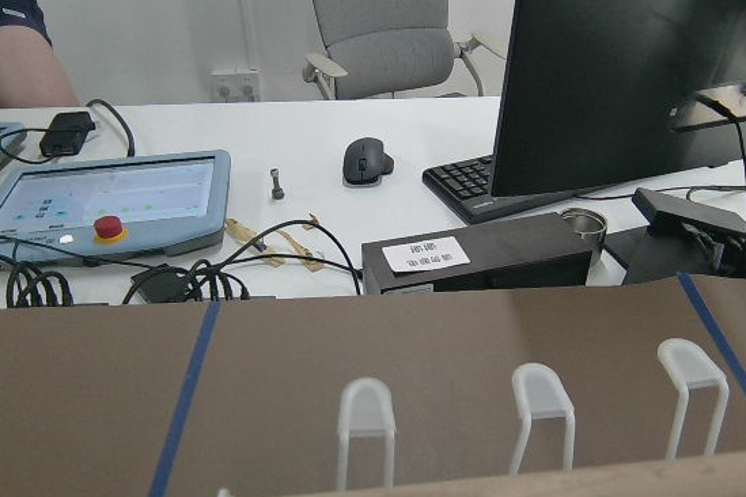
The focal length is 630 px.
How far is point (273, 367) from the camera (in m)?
0.464
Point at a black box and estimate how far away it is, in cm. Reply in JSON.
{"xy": [525, 251], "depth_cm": 64.8}
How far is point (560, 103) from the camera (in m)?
0.554
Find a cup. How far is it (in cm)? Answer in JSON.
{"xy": [590, 224], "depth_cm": 73.1}
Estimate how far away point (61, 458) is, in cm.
39.8
